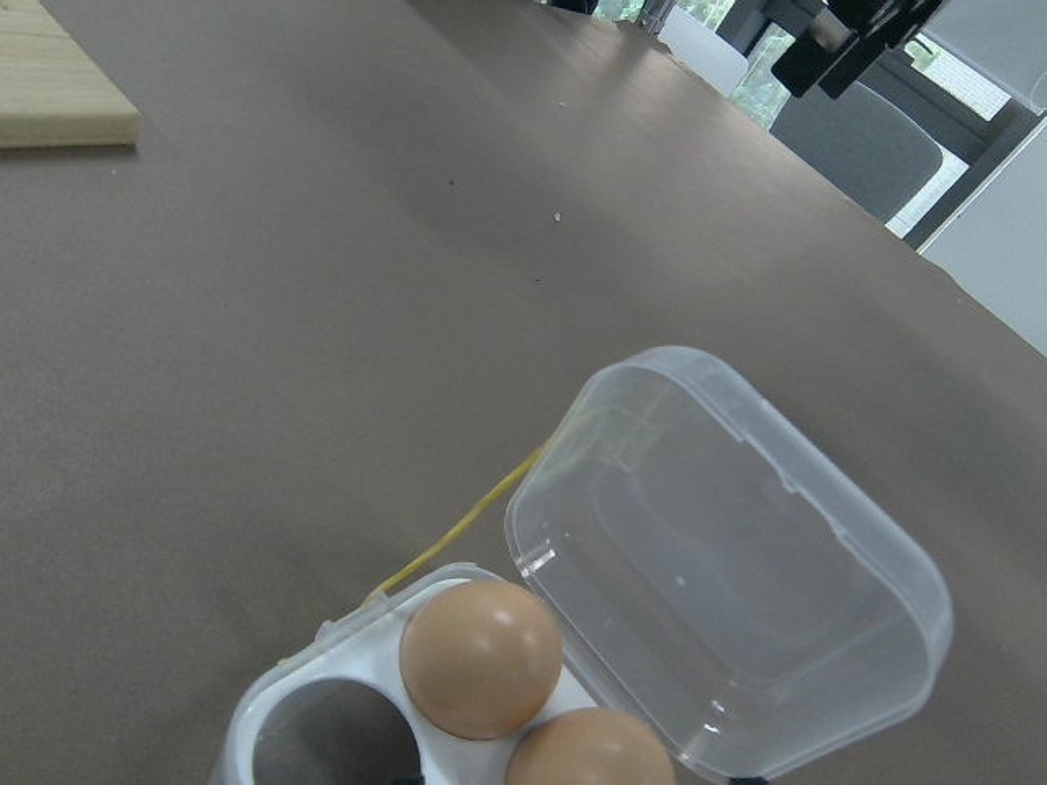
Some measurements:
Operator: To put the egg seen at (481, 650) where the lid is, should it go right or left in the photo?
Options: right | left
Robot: right
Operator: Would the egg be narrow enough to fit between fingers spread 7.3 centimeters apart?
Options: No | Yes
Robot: Yes
